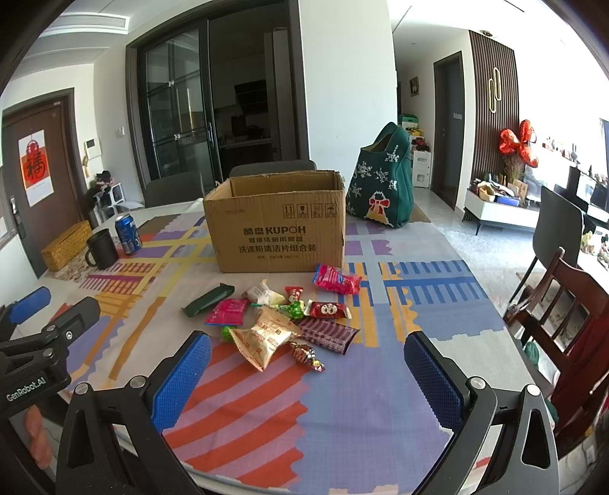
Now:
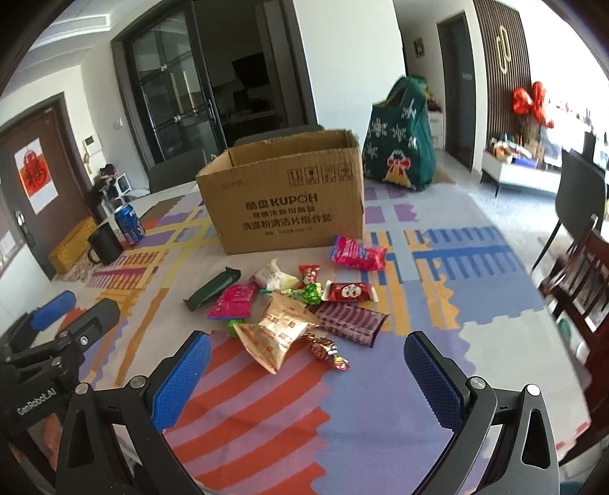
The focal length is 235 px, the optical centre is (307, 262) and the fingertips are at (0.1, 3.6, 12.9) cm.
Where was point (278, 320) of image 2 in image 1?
[267, 327]
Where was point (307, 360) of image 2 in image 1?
[289, 363]
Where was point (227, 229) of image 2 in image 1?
[225, 250]
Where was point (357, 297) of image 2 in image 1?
[334, 314]
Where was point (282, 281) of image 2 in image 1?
[271, 298]
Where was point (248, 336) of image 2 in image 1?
[241, 339]
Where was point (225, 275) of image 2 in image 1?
[220, 289]
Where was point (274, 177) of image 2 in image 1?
[270, 209]
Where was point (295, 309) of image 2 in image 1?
[281, 321]
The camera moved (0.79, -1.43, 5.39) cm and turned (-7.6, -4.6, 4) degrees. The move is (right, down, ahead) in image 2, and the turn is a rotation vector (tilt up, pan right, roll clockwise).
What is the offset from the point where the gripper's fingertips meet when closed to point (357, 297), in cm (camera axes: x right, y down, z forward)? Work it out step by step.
In image 1: (334, 314)
Lens distortion: small
Corrected for the turn = (334, 314) rotated by (7.6, 4.6, -4) degrees = (355, 280)
Shift in y = 280 - 297 = -17 px
Pixels from centre = 280 - 262 = 18 px
Depth = (focal length * move down - pixels from centre * move ahead) / shift = (235 * (-1.43) - 18 * 5.39) / (-17) = (-336.05 - 97.02) / (-17) = -433.07 / (-17) = 25.5 cm
Right of the camera ≈ 5.6 cm
Down from the camera ≈ 3.9 cm
Offset = (right, down, depth) - fingertips = (5.6, 3.9, 25.5) - (0.1, 3.6, 12.9) = (5.5, 0.3, 12.6) cm
Is that point where the fingertips would close? no
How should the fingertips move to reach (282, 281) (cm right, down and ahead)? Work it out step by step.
In image 1: (271, 298)
Lens distortion: small
Corrected for the turn = (271, 298) rotated by (7.6, 4.6, -4) degrees = (292, 268)
Shift in y = 268 - 281 = -13 px
Pixels from centre = 268 - 262 = 6 px
Depth = (focal length * move down - pixels from centre * move ahead) / shift = (235 * (-1.43) - 6 * 5.39) / (-13) = (-336.05 - 32.34) / (-13) = -368.39 / (-13) = 28.3 cm
Right of the camera = (x - centre x) * depth / focal length = (282 - 307) * 28.3 / 235 = -3.0 cm
Down from the camera = (y - centre y) * depth / focal length = (281 - 262) * 28.3 / 235 = 2.3 cm
Offset = (right, down, depth) - fingertips = (-3.0, 2.3, 28.3) - (0.1, 3.6, 12.9) = (-3.1, -1.3, 15.4) cm
Is that point where the fingertips would close? no
